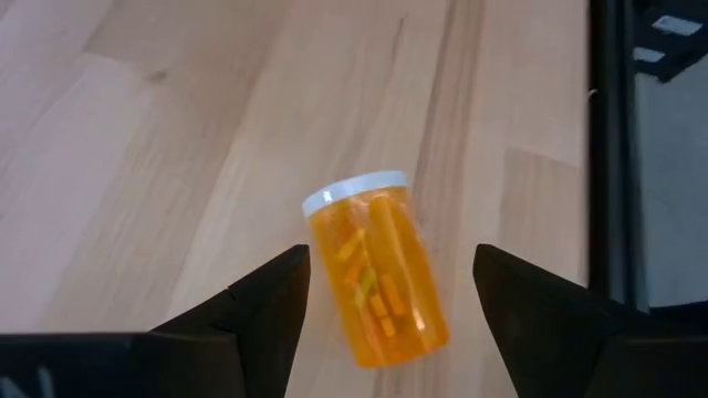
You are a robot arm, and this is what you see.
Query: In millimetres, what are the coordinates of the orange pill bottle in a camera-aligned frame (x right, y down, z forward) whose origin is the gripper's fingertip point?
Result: -10, -16, 22
